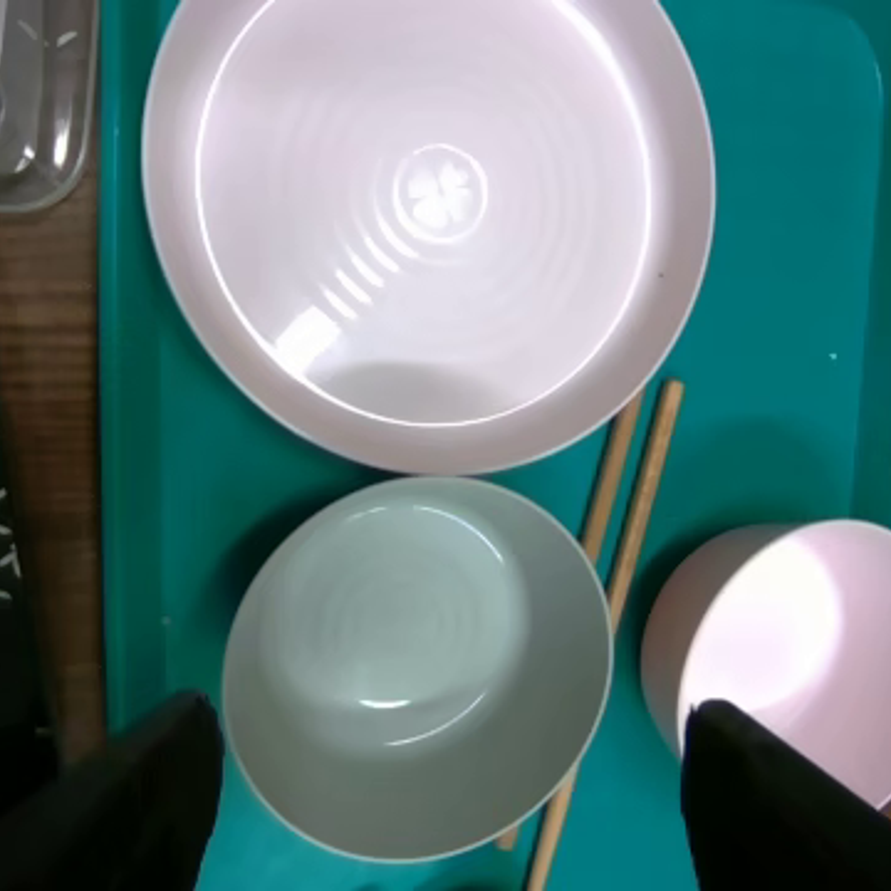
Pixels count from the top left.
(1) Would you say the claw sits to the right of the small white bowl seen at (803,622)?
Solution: No.
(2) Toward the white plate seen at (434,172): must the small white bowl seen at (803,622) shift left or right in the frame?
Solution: Left.
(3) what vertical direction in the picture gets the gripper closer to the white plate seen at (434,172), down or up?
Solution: Up.
